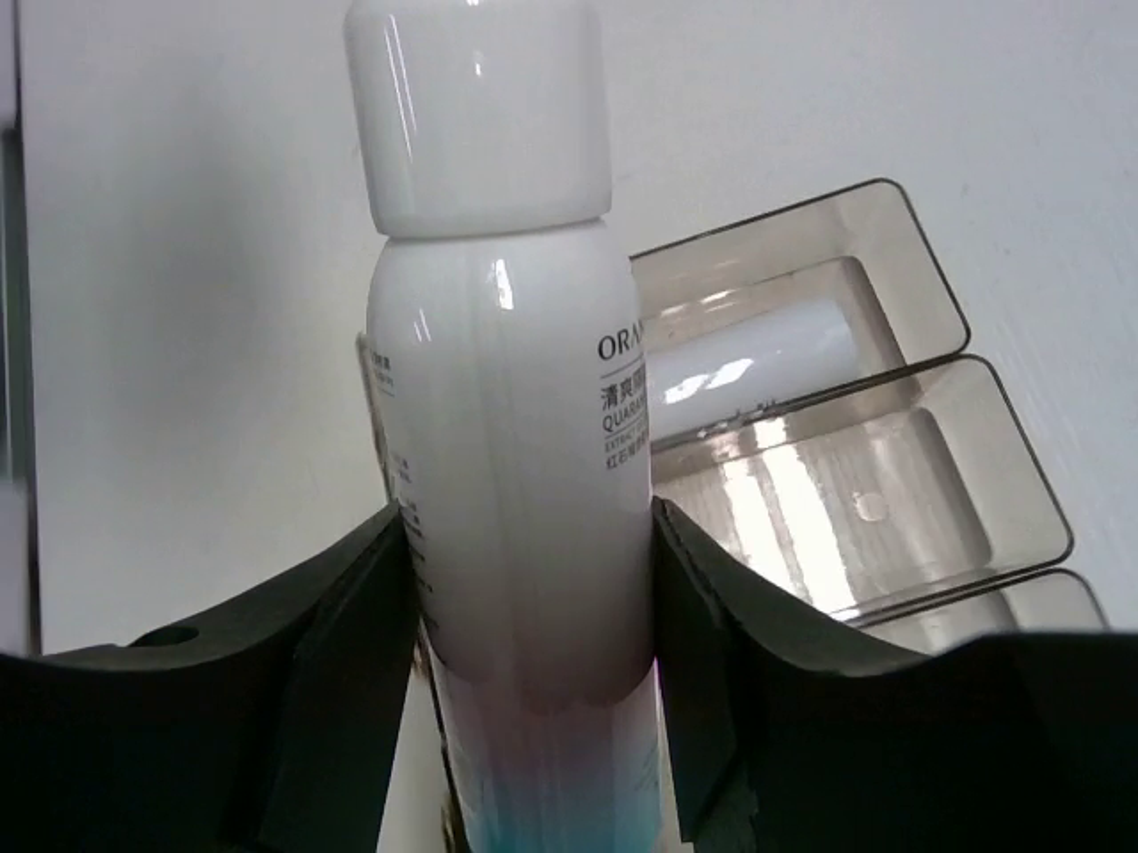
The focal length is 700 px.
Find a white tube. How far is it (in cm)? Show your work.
Location: (788, 354)
Endpoints: (732, 323), (759, 410)
Span in pixels = √((759 − 732)² + (410 − 323)²) = 91 px
Real span ≈ 3.7 cm
Depth = focal length × real span ÷ span in pixels = 700 × 3.7 ÷ 91 = 28.5 cm
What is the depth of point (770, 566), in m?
0.30
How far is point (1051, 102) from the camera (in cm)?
33.2
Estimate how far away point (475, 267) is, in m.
0.09
